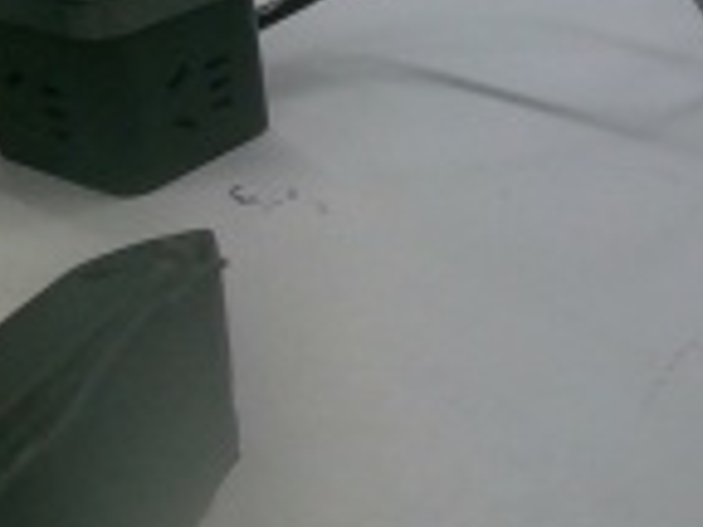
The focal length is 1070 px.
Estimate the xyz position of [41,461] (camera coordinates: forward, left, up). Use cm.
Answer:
(7.0, 1.8, -1.2)

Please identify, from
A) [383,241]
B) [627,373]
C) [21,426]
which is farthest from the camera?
[383,241]

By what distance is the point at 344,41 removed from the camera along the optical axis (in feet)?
1.292

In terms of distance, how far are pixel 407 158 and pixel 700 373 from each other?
0.406 feet

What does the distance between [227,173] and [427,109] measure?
0.067m

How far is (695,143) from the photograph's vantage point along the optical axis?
0.305 metres

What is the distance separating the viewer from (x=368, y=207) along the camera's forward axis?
0.290 m

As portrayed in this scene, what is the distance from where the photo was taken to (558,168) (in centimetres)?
29.8

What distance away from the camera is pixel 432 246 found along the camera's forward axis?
0.269 meters

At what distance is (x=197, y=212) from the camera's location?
0.295 m

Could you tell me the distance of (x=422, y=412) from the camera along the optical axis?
0.216 meters

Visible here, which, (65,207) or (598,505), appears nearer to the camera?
(598,505)

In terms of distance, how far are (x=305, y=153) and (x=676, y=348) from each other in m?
0.136

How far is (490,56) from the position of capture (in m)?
0.373

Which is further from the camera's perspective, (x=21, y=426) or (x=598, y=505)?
(x=598, y=505)

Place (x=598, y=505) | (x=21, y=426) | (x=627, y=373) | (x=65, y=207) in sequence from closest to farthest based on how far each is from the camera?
(x=21, y=426)
(x=598, y=505)
(x=627, y=373)
(x=65, y=207)

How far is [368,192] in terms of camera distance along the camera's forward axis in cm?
29.5

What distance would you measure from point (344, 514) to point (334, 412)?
0.091 feet

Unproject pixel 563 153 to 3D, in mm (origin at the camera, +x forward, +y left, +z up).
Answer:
(306, -62, 32)

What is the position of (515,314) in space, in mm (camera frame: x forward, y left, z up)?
(241, -37, -12)

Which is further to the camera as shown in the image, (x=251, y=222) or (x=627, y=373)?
(x=251, y=222)

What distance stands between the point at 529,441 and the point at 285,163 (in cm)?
13.6

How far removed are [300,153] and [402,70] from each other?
0.066 metres
